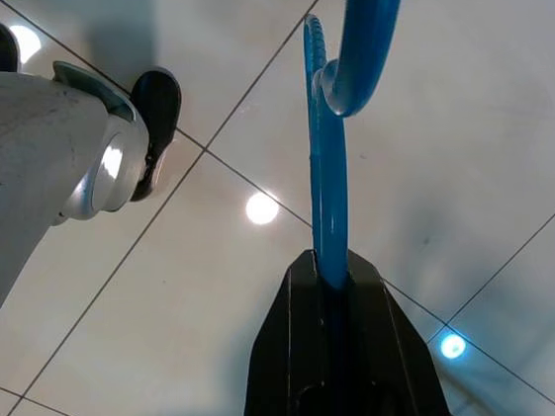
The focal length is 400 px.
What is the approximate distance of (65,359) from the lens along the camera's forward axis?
2.331ft

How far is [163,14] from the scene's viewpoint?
0.55m

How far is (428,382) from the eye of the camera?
6.5 cm

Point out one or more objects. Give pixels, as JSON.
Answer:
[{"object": "floor", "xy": [491, 125]}, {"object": "blue hanger", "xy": [331, 166]}]

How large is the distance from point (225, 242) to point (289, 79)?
0.28 m

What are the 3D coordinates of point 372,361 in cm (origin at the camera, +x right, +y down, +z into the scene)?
(1.6, 2.6, 6.6)

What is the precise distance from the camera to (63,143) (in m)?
0.20

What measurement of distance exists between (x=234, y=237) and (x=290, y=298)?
59.8 centimetres

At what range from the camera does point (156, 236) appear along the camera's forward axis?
656 millimetres

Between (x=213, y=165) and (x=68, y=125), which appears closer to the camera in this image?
(x=68, y=125)

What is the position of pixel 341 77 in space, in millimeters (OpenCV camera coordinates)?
(11, -21, 64)

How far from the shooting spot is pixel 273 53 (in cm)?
58.0

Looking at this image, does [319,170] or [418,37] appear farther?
[418,37]

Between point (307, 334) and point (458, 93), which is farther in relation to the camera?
point (458, 93)

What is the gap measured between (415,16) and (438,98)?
126 mm

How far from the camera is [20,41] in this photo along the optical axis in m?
0.55

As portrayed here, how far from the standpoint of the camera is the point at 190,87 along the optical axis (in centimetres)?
58.8

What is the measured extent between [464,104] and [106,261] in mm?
629
